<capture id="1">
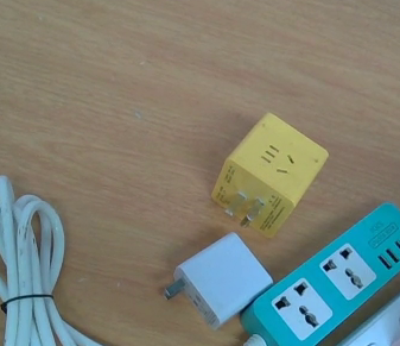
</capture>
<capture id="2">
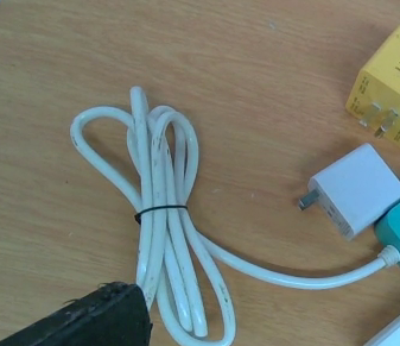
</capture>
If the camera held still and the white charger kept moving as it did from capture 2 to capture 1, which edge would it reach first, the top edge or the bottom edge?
the bottom edge

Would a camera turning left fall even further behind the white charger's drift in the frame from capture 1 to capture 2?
yes

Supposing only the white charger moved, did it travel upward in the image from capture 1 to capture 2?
yes

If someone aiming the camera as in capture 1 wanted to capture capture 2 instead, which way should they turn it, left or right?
left

